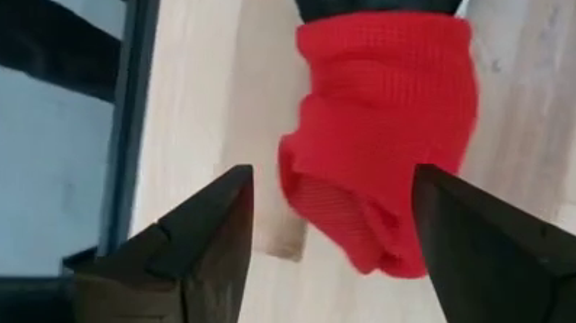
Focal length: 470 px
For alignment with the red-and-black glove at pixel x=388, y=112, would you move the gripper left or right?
Right.
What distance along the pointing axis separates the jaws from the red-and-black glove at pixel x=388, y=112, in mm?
34 mm.
